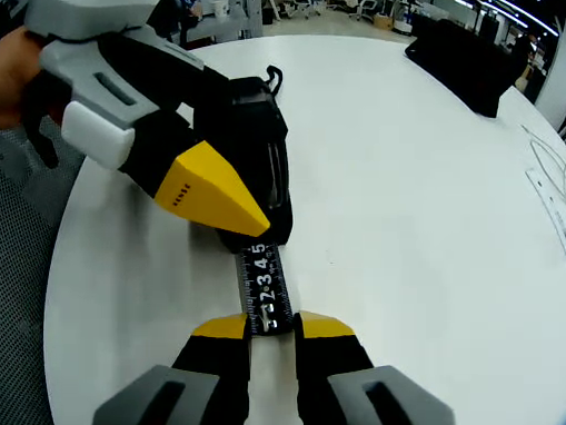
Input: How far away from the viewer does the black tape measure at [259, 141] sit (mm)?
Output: 102
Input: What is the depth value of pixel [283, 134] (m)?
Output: 0.105
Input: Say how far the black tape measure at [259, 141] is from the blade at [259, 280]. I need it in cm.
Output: 7.2
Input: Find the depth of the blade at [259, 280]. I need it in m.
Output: 0.124
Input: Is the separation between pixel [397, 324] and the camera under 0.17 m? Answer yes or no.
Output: Yes.
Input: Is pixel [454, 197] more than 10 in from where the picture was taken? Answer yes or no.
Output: No.
